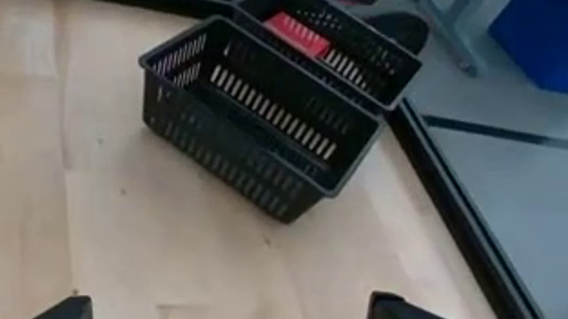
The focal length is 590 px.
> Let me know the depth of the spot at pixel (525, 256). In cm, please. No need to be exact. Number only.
210
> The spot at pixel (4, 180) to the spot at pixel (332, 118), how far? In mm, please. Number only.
243
